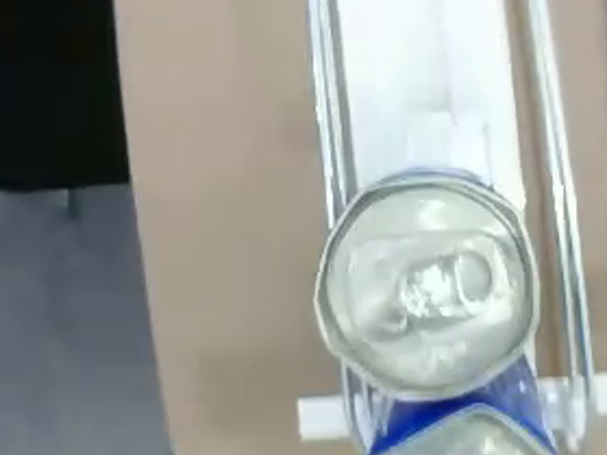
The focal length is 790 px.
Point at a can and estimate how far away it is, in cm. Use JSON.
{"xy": [427, 286], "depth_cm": 17.8}
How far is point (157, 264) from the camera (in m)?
0.329
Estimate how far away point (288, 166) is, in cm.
31.5
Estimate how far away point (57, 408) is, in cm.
129.9
